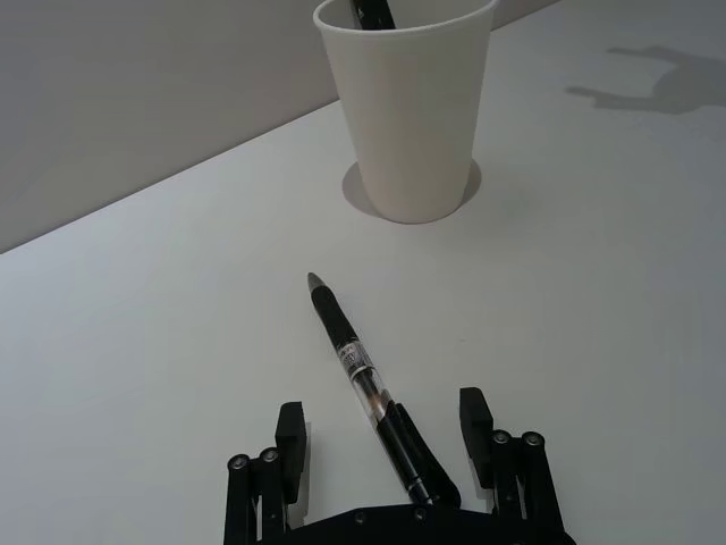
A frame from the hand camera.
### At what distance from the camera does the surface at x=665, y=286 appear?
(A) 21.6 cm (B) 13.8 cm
A

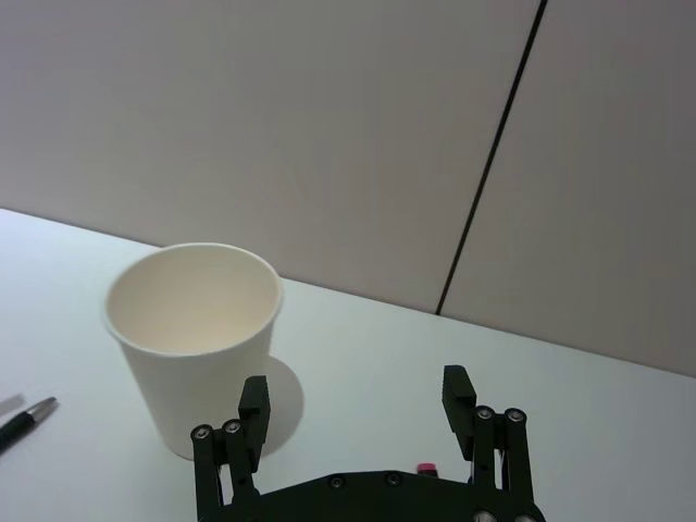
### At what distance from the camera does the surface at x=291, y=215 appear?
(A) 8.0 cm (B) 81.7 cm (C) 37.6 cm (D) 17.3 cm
C

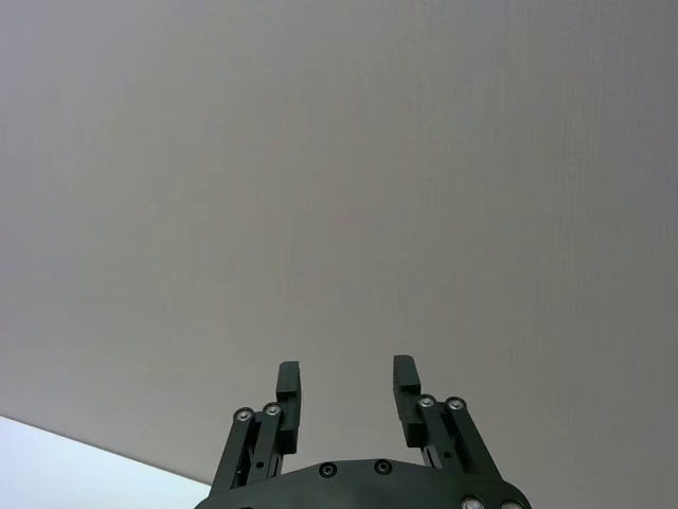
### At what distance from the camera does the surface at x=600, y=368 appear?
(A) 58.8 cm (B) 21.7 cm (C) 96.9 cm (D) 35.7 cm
B

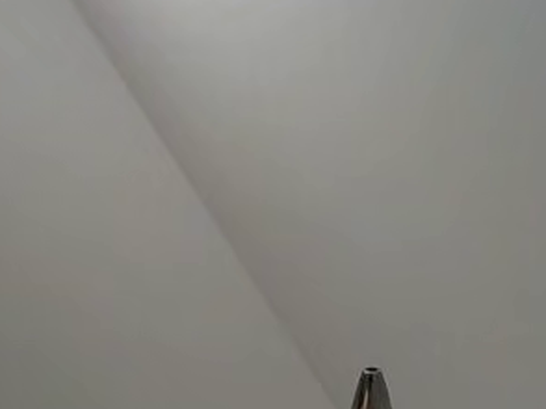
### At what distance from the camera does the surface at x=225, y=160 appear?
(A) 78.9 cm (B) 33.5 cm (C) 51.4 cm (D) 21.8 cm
A

